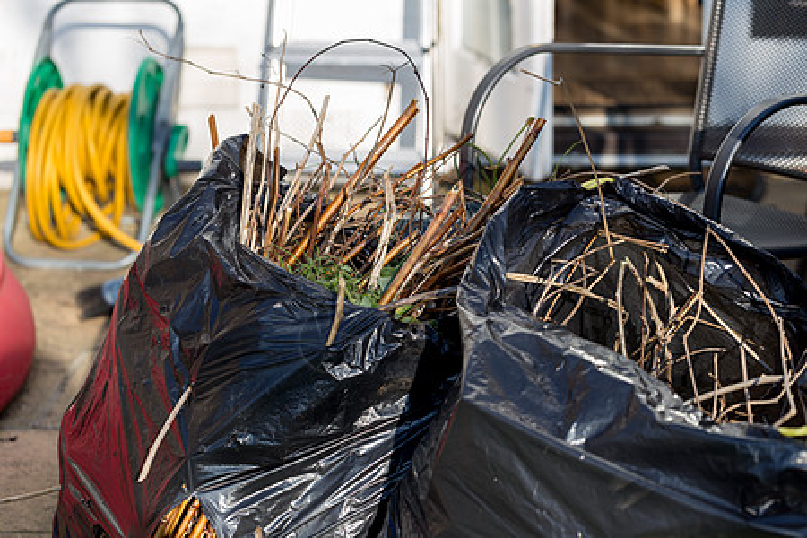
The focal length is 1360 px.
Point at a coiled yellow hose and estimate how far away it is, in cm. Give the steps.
Position in the image: (79, 167)
Endpoints: (76, 248), (81, 86)
Size in pixels = √((81 − 76)² + (248 − 86)²) = 162 px
Real size ≈ 30.9 cm
Depth = focal length × real size / size in pixels = 1360 × 30.9 / 162 = 259.4 cm
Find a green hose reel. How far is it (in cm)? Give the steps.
Position in the image: (135, 124)
Endpoints: (26, 88), (183, 149)
Size in pixels = √((183 − 26)² + (149 − 88)²) = 168 px
Real size ≈ 33.4 cm
Depth = focal length × real size / size in pixels = 1360 × 33.4 / 168 = 270.4 cm
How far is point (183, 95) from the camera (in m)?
2.851
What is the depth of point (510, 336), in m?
1.369
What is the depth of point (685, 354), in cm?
149.1
